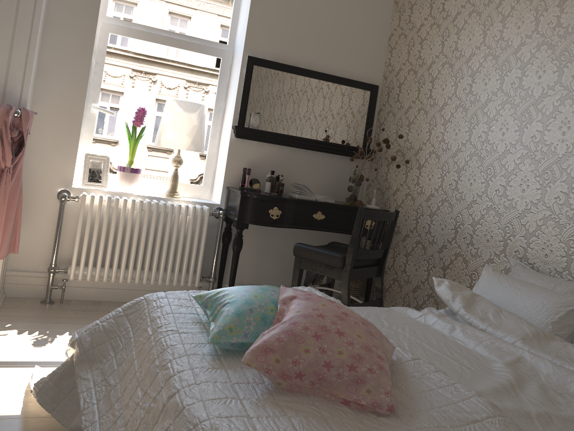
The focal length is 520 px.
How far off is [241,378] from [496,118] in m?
2.17

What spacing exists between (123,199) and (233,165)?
78 centimetres

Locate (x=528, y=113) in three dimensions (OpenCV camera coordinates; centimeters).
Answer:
(122, -51, 259)

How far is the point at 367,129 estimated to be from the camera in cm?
388

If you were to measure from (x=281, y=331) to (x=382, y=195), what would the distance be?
103 inches

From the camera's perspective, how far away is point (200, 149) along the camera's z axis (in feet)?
11.2

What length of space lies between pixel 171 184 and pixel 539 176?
2.23 metres

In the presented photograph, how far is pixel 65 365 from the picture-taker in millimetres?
1802

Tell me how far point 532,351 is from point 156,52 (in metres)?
2.89

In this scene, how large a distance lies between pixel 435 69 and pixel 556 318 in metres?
1.86

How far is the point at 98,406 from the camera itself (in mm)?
1523

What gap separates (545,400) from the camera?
1455 millimetres

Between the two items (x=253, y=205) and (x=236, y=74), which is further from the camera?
(x=236, y=74)

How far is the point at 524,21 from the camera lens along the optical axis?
2649 mm

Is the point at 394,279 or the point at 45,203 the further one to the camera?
the point at 394,279

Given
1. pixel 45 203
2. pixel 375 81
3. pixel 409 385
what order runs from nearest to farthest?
pixel 409 385 → pixel 45 203 → pixel 375 81

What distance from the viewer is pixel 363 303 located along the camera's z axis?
2.96 m

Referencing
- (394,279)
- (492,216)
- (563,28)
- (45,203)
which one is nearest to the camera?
(563,28)

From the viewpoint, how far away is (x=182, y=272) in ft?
11.1

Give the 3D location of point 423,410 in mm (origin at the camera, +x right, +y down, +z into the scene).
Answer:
(305, 432, 1205)

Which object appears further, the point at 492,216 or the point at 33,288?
the point at 33,288

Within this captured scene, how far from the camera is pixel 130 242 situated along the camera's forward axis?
3.36m

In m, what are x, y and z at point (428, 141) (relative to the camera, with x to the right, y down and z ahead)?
(0.91, -0.48, 3.31)
